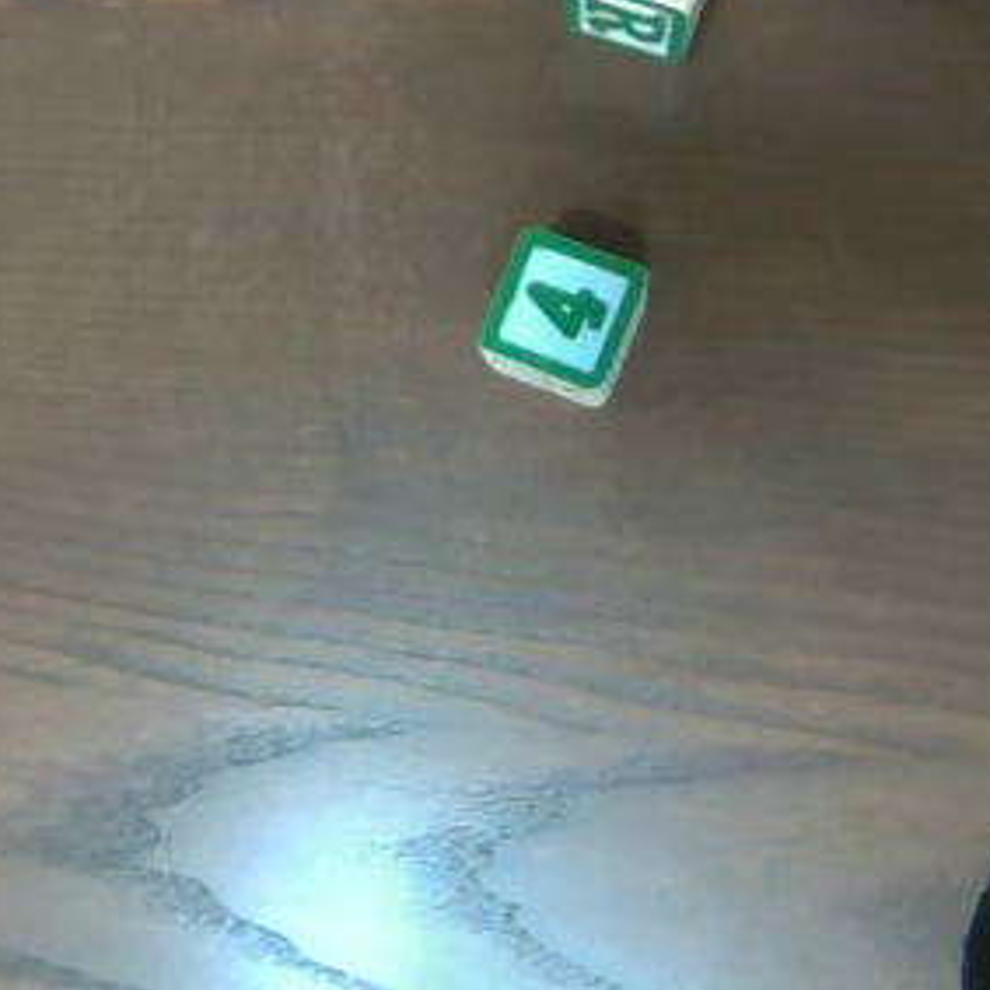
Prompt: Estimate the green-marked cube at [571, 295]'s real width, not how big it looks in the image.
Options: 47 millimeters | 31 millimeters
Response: 31 millimeters

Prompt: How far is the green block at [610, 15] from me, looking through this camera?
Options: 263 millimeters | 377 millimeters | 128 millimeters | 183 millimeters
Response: 263 millimeters

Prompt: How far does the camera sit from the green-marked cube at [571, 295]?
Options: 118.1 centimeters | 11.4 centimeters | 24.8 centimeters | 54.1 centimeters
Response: 24.8 centimeters

